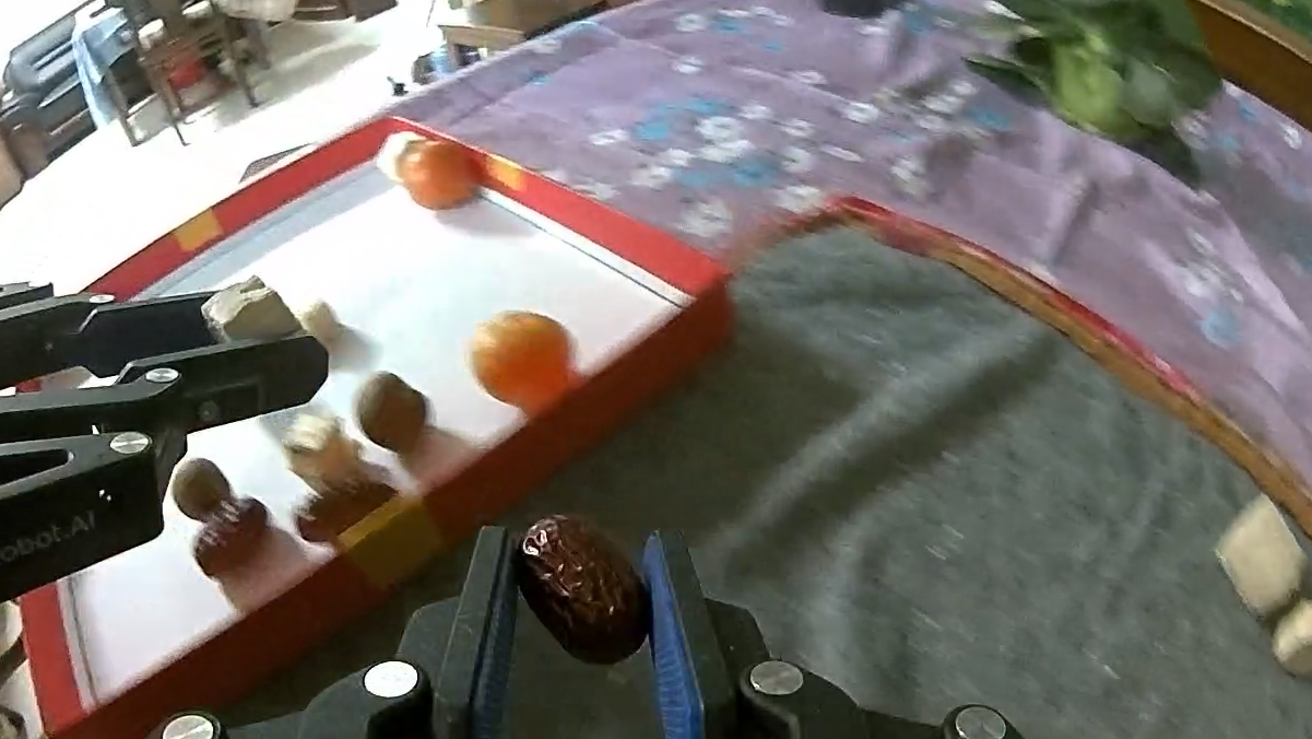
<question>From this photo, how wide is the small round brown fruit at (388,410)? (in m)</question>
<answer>Somewhere near 0.025 meters.</answer>
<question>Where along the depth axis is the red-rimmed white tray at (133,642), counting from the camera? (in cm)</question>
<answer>Looks like 17.9 centimeters.</answer>
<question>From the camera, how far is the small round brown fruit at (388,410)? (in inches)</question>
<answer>The camera is 8.2 inches from the small round brown fruit at (388,410).</answer>
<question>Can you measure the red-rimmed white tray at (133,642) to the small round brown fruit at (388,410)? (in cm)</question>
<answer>Best guess: 12.2 centimeters.</answer>
